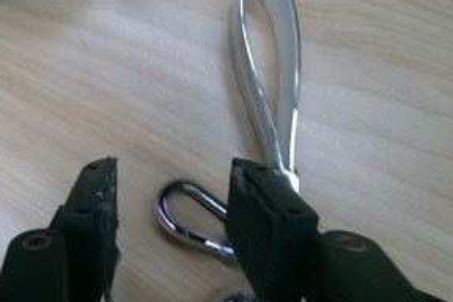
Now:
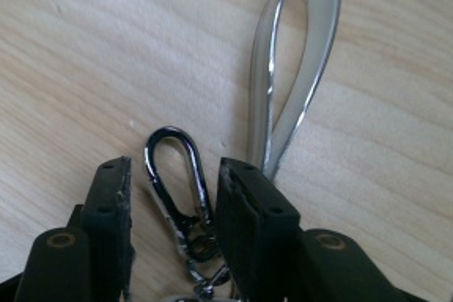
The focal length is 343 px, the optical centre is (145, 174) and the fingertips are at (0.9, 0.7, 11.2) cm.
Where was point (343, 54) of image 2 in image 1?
[343, 59]
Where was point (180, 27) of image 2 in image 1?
[191, 49]
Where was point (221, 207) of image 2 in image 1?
[233, 208]
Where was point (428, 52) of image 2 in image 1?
[426, 49]
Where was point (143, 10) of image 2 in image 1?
[158, 38]
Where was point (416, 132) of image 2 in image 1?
[422, 125]
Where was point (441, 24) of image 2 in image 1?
[436, 22]
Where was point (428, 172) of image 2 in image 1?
[438, 160]
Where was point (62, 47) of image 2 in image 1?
[90, 78]
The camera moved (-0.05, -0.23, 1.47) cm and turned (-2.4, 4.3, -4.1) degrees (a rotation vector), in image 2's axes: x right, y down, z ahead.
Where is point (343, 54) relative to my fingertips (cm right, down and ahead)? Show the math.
Match in image 1: (343, 59)
Lens distortion: small
Without the rotation = (343, 59) rotated by (2.4, -4.3, 4.1) degrees = (320, 61)
Shift in x = 320 - 343 = -23 px
Pixels from centre = 320 - 145 = 175 px
Depth = (focal length * move right - pixels from centre * move ahead) / shift = (343 * (-0.05) - 175 * 1.47) / (-23) = (-17.15 - 257.25) / (-23) = -274.4 / (-23) = 11.9 cm
Right of the camera = (x - centre x) * depth / focal length = (343 - 145) * 11.9 / 343 = 6.9 cm
Down from the camera = (y - centre y) * depth / focal length = (54 - 174) * 11.9 / 343 = -4.2 cm
From the fingertips = (right, down, depth) - fingertips = (6.9, -4.2, 11.9) - (0.9, 0.7, 11.2) = (6.0, -4.9, 0.7) cm
Between the fingers? no
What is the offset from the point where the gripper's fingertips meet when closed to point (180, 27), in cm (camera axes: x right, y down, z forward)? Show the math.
Match in image 1: (191, 49)
Lens distortion: small
Without the rotation = (191, 49) rotated by (2.4, -4.3, 4.1) degrees = (175, 36)
Shift in y = 36 - 27 = 9 px, too small to triangulate
Estimated depth: about 12.0 cm
Right of the camera = (x - centre x) * depth / focal length = (180 - 145) * 12.0 / 343 = 1.2 cm
Down from the camera = (y - centre y) * depth / focal length = (27 - 174) * 12.0 / 343 = -5.1 cm
From the fingertips = (right, down, depth) - fingertips = (1.2, -5.1, 12.0) - (0.9, 0.7, 11.2) = (0.3, -5.8, 0.8) cm
Between the fingers? no
